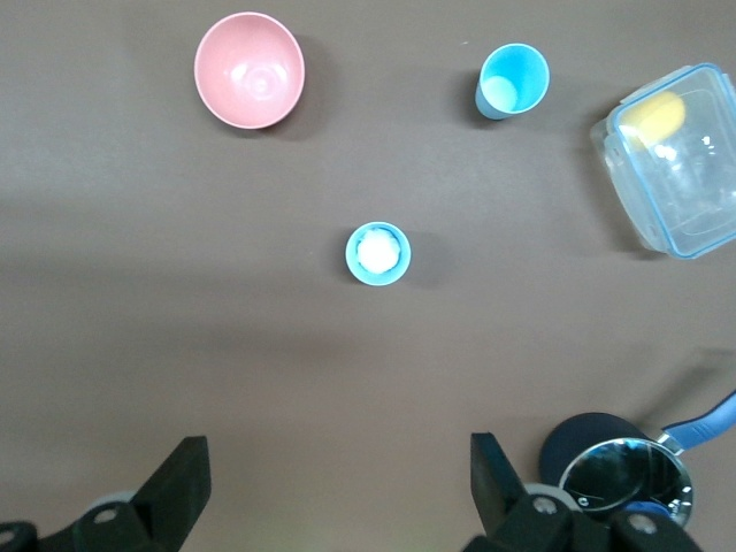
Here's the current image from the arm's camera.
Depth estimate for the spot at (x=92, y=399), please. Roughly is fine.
66 centimeters
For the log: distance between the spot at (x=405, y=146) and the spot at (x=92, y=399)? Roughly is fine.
59 centimeters
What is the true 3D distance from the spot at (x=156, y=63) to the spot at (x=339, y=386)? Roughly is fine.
51 centimeters
